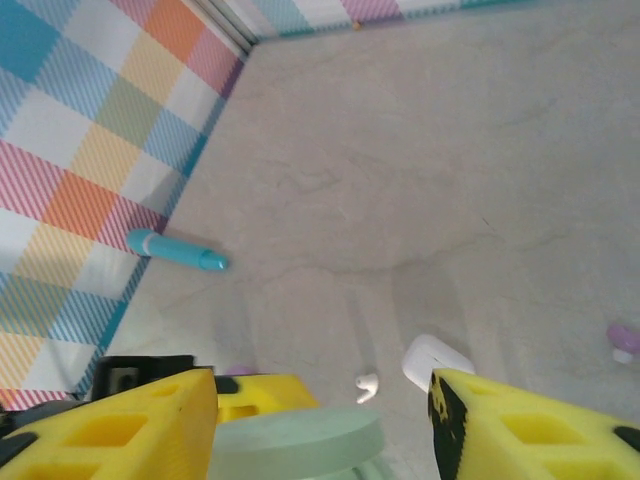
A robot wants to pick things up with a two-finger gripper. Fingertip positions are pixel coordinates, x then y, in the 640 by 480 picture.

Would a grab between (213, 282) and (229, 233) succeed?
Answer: No

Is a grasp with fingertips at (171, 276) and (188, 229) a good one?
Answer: Yes

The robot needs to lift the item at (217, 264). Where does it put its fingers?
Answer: [[174, 268], [186, 237]]

